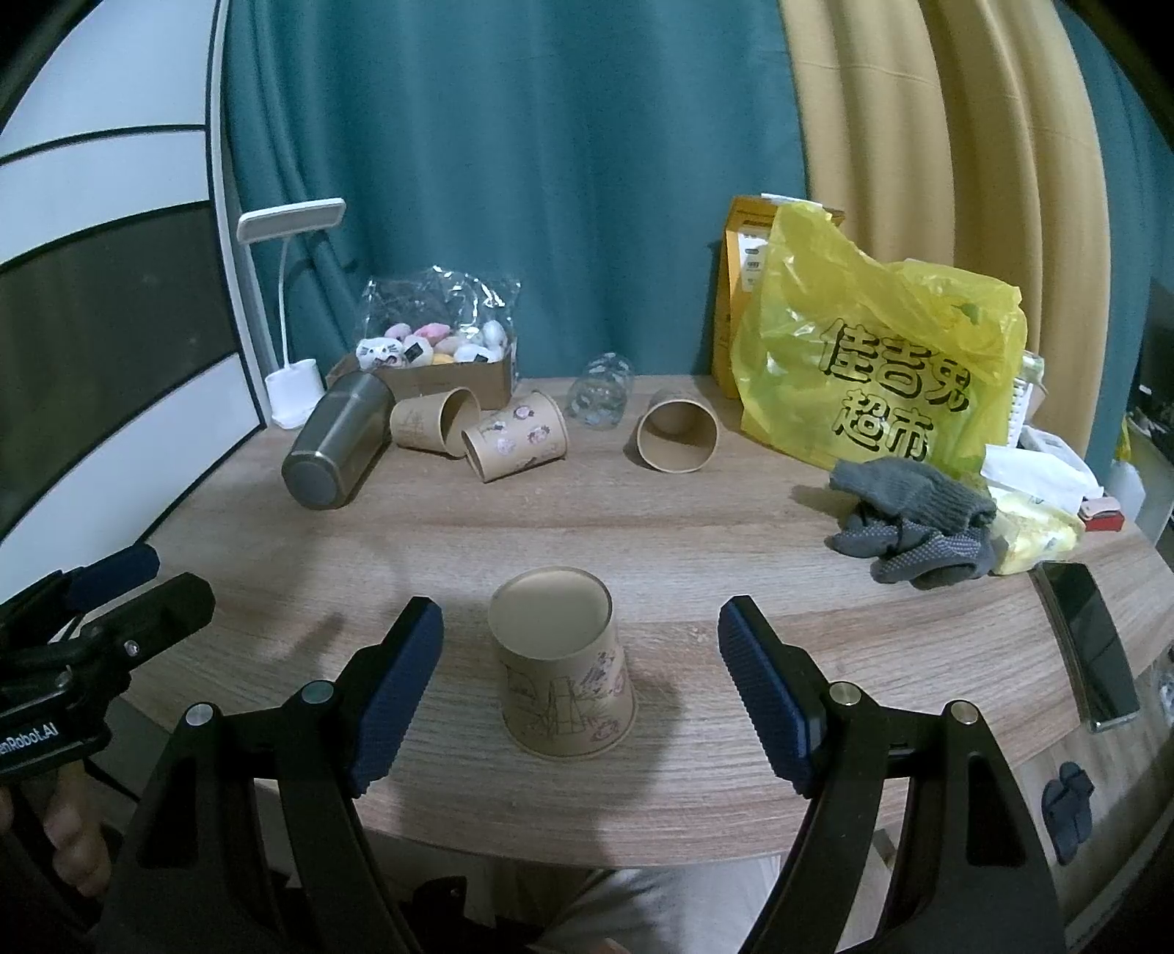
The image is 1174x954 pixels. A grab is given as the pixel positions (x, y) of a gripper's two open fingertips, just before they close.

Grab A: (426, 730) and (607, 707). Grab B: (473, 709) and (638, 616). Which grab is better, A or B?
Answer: B

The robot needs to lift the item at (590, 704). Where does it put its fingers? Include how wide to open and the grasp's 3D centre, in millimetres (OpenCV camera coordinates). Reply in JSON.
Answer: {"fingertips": [[475, 671], [642, 647]], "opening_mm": 77, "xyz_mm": [-10, 80, 193]}

